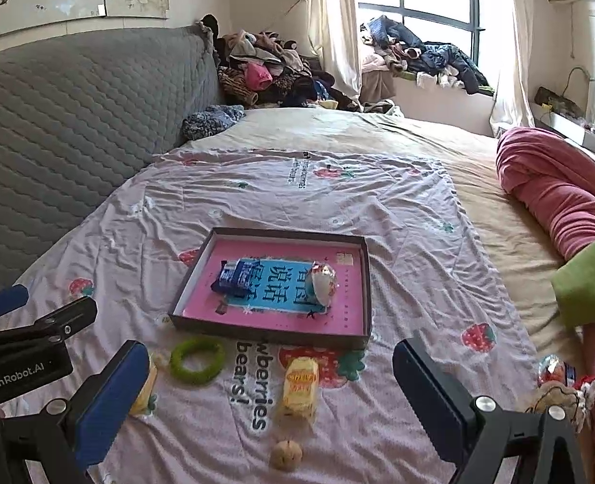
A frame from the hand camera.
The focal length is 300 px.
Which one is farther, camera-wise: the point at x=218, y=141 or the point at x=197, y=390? The point at x=218, y=141 lies farther out.
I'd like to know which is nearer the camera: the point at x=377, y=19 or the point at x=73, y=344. That's the point at x=73, y=344.
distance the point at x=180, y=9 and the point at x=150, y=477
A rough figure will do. Somewhere around 224cm.
